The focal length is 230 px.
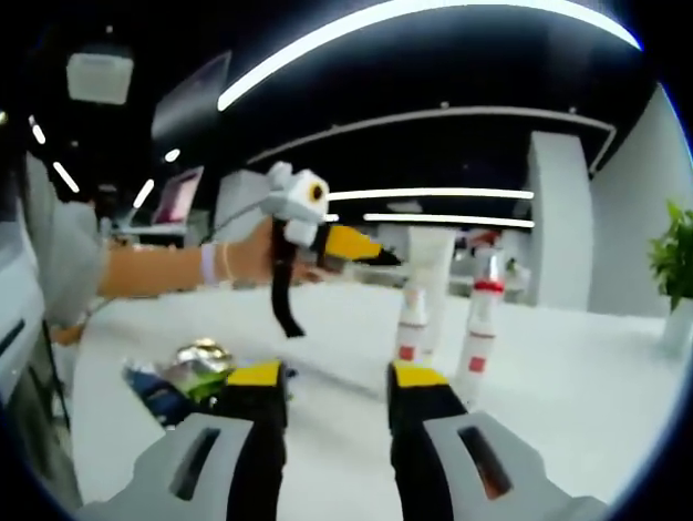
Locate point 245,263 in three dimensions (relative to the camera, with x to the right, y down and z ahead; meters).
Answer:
(-0.104, 0.003, 0.227)

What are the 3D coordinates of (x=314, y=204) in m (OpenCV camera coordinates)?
(-0.031, -0.055, 0.225)

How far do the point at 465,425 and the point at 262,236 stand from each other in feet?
0.737

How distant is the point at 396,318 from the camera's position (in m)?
0.660

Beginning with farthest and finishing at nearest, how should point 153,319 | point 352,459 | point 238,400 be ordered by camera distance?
point 153,319, point 352,459, point 238,400

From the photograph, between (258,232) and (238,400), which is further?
(258,232)

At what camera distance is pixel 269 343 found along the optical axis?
360mm

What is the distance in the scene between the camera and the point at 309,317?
22.19 inches

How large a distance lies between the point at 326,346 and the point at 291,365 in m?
0.100

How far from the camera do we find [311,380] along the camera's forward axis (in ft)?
0.872

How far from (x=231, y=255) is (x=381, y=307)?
25.65 inches

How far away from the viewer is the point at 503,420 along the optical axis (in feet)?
0.579

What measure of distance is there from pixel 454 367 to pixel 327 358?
21.4 centimetres

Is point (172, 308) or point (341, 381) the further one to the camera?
point (172, 308)

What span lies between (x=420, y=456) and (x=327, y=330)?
0.447 metres

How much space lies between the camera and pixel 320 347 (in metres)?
0.382

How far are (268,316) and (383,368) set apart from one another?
0.299 metres

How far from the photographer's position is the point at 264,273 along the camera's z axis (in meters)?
0.232

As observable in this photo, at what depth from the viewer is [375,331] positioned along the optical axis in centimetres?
51.4

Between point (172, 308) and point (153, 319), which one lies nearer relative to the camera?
point (153, 319)

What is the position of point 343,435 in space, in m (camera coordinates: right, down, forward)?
(-0.001, 0.157, 0.170)

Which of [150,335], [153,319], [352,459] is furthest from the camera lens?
[153,319]

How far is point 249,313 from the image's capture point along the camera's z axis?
509mm
